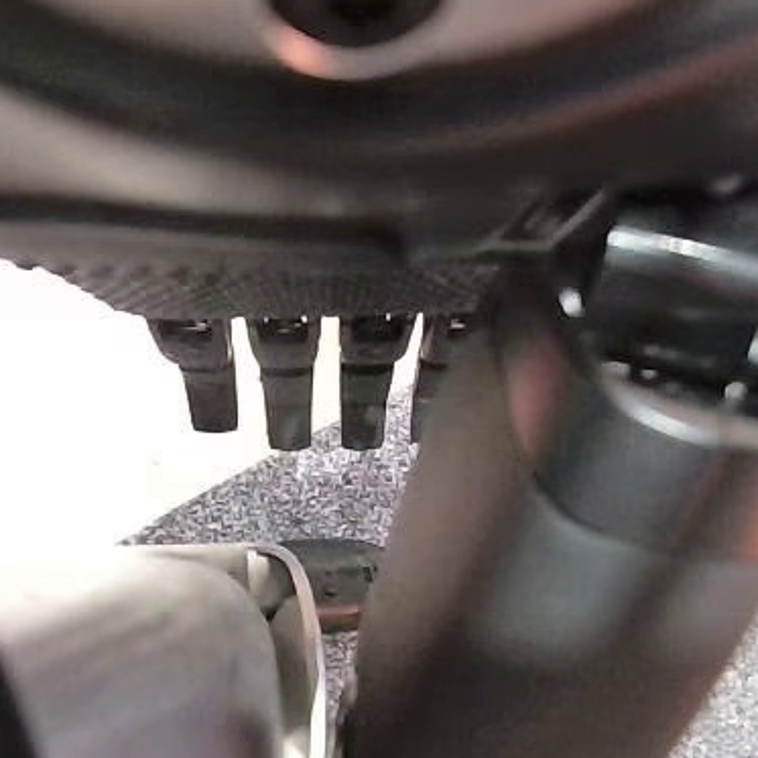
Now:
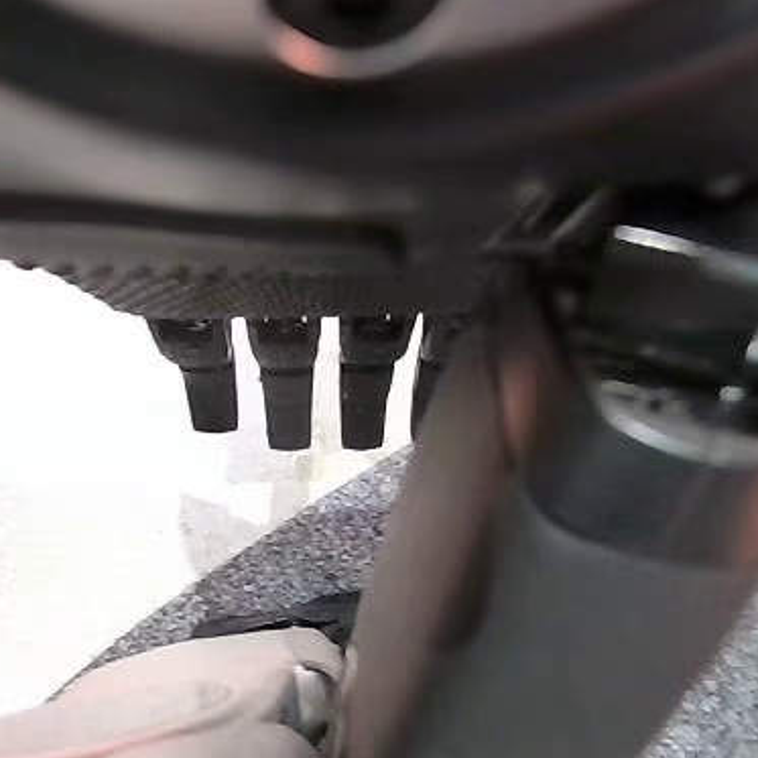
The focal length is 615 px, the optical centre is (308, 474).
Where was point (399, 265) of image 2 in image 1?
on the gripper
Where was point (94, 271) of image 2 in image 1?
on the gripper
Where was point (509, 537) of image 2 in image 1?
on the gripper
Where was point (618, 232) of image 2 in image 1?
on the gripper
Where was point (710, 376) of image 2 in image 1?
on the gripper
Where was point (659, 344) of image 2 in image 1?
on the gripper
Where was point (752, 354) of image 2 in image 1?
on the gripper
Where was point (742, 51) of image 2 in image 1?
on the gripper
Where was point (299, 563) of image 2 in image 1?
[268, 503]
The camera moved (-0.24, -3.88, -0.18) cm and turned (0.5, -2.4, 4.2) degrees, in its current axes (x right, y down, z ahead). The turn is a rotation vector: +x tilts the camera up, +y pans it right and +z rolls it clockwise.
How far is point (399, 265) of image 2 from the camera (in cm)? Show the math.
In image 1: it moves with the camera, so can't triangulate
Estimated depth ≈ 6.4 cm
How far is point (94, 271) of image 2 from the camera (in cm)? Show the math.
In image 1: it moves with the camera, so can't triangulate
Estimated depth ≈ 6.9 cm
